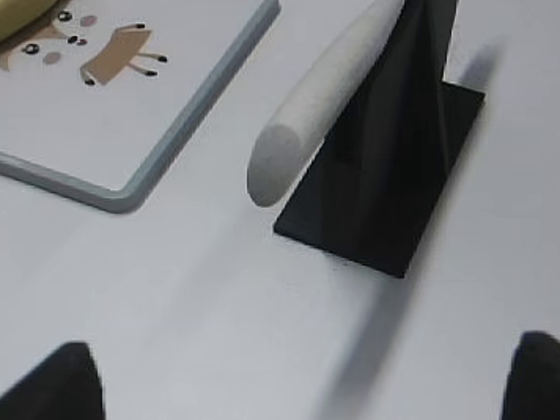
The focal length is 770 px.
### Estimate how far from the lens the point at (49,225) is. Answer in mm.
Roughly 442 mm.

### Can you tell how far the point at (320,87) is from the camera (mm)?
I'd estimate 293 mm.

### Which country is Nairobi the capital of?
Nairobi is the capital of Kenya.

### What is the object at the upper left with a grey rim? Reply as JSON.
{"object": "white board or tray with a cartoon animal"}

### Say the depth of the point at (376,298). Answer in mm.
Close to 407 mm.

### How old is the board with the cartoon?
Can't tell from the photo.

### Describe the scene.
A black object with a flat rectangular base stands on a white surface, with a pale, rounded, elongated item held against it. At the upper left is a white board with a grey rim and a cartoon animal on it, with part of something yellow at the corner. Dark gripper tips show at the lower left and right edges.

